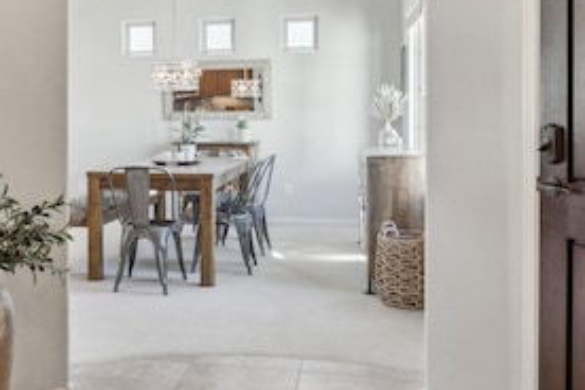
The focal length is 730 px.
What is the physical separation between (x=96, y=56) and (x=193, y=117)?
142 cm

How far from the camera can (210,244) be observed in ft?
16.9

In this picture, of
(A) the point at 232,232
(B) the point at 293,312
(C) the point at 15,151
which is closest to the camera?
(C) the point at 15,151

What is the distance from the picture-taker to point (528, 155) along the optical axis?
2658 millimetres

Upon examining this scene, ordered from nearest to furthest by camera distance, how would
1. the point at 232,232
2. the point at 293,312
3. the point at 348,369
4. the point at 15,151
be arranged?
the point at 15,151, the point at 348,369, the point at 293,312, the point at 232,232

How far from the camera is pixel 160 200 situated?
573cm

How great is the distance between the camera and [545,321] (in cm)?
266

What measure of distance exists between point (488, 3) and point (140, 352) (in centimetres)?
221

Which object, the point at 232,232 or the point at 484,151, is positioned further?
the point at 232,232

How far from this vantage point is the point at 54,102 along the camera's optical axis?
9.17 ft

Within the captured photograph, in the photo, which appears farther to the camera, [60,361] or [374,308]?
[374,308]

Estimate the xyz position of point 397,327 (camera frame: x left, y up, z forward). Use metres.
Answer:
(-0.54, -0.70, 4.18)

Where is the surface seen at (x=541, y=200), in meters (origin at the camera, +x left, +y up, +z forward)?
(-0.82, -0.01, 2.63)

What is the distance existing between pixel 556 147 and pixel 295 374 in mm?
1505

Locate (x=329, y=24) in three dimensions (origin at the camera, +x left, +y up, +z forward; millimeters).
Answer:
(-396, 1877, 8049)

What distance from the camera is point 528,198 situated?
2687mm

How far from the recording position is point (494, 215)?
2.83 meters

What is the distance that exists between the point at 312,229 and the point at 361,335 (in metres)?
3.82

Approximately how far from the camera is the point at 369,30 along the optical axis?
8019mm

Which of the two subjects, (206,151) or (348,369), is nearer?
(348,369)

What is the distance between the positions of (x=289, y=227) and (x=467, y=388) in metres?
5.02

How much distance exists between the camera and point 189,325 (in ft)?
13.4

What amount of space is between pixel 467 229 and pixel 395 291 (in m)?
1.76
